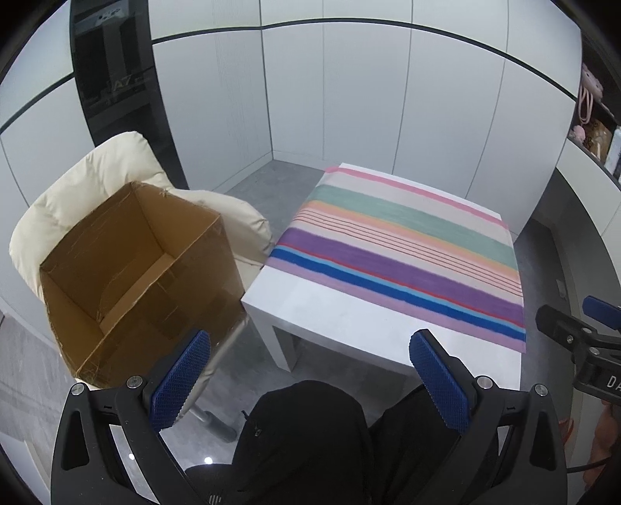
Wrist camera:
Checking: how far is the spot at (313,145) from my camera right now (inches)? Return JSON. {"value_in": 56.6}
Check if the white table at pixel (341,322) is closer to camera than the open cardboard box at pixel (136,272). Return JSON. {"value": true}
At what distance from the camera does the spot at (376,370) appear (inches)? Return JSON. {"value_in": 29.0}
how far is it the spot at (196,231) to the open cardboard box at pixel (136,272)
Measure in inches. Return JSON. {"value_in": 10.4}
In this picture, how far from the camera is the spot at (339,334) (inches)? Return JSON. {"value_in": 14.1}
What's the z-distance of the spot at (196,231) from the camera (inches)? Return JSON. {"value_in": 13.8}
